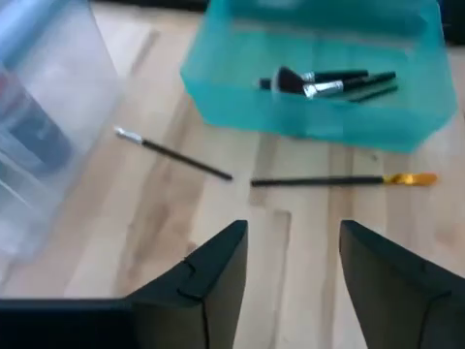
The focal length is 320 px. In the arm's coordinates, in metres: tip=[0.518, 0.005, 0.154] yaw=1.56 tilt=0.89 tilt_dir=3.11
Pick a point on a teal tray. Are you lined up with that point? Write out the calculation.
Teal tray: at (253, 39)
Where the gripper would land if lowered straight down: (277, 307)
Error right in the picture ≈ -0.026 m
Error up in the picture ≈ 0.331 m
Picture right, in the arm's axes = (cos(yaw), sin(yaw)) = (cos(1.56), sin(1.56)) = (0.011, 1.000)
Picture up, in the arm's axes = (-sin(yaw), cos(yaw)) = (-1.000, 0.011)
Move = error right × picture right + error up × picture up = -0.026 × (0.011, 1.000) + 0.331 × (-1.000, 0.011) = (-0.331, -0.022) m
New position = tip + move = (0.518, 0.005) + (-0.331, -0.022) = (0.187, -0.017) m
Distance to move = √((-0.331)² + (-0.022)²) = 0.332 m
Lined up (within 0.02 m)? 0.332 ≥ 0.02, so no
